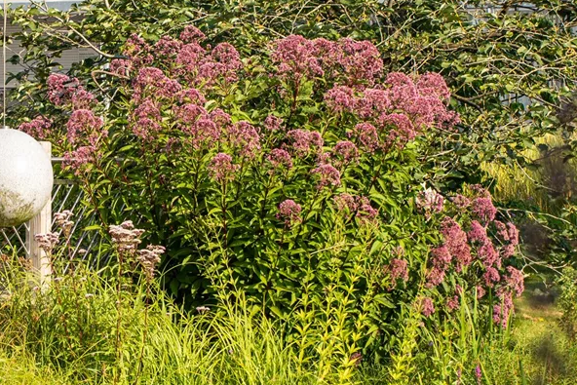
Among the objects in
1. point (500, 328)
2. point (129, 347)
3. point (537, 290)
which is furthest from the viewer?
point (537, 290)

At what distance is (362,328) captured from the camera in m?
8.70

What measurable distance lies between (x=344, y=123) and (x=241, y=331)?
191 cm

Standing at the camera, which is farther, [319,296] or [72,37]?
[72,37]

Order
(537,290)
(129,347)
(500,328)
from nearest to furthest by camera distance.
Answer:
(129,347)
(500,328)
(537,290)

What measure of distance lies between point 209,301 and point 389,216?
1.17 metres

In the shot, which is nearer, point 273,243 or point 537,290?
point 273,243

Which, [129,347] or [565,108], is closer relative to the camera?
[129,347]

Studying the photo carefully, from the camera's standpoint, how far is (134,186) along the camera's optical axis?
30.7ft

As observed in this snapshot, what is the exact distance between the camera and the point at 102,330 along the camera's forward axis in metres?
7.88

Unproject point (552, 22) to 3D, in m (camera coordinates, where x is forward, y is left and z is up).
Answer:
(12.03, -1.89, 1.22)

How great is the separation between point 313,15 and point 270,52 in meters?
2.19

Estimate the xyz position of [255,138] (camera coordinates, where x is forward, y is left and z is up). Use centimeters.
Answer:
(818, 16, 26)

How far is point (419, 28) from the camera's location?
491 inches

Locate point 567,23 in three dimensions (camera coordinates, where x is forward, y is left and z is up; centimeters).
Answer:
(1224, -204, 123)

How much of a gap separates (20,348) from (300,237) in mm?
1511

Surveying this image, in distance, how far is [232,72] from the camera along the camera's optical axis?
947cm

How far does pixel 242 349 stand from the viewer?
299 inches

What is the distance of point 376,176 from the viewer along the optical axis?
28.9ft

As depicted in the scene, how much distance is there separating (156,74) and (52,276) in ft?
4.06

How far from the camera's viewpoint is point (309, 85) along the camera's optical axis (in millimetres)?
9109

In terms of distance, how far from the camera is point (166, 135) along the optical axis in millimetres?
9085

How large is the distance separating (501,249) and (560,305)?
104 cm
